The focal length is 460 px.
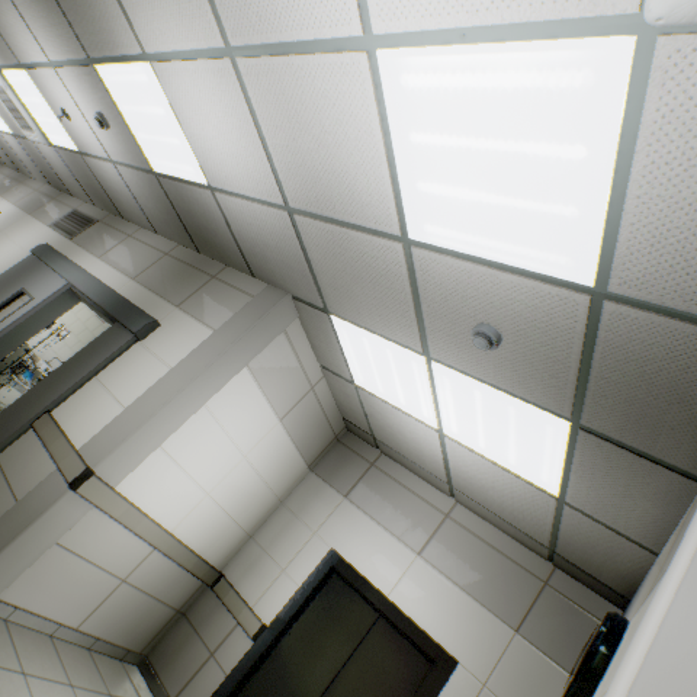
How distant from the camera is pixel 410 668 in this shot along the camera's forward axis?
419cm

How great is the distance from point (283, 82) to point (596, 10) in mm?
1498

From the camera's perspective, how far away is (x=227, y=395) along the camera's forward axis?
13.5ft

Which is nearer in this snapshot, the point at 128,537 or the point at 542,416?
the point at 542,416

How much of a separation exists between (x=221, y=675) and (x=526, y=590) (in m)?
2.93

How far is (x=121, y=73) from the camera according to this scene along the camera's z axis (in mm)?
3428

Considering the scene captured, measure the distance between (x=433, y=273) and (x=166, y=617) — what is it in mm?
4384

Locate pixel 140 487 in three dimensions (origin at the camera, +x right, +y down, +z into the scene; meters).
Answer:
(-1.75, 1.16, 3.75)

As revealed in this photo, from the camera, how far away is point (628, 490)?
2882mm

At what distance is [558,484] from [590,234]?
6.81 ft

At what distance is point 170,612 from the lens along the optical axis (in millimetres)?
4629

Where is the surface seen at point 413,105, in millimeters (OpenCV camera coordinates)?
(263, -1031, 1986)

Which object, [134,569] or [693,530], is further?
[134,569]

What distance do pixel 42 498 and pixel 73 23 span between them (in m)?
3.63

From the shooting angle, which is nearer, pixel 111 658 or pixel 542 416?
pixel 542 416

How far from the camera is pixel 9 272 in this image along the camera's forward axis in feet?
19.2

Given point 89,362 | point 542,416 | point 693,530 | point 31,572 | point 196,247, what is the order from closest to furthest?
point 693,530 < point 542,416 < point 31,572 < point 89,362 < point 196,247

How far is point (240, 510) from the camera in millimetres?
4854

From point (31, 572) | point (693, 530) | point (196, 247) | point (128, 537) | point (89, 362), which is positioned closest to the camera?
point (693, 530)

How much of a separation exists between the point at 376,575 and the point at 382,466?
1.17 m

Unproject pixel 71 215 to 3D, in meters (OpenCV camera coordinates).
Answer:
(-4.30, -2.06, 6.80)

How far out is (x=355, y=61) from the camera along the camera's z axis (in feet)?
6.62

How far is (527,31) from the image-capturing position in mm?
1543
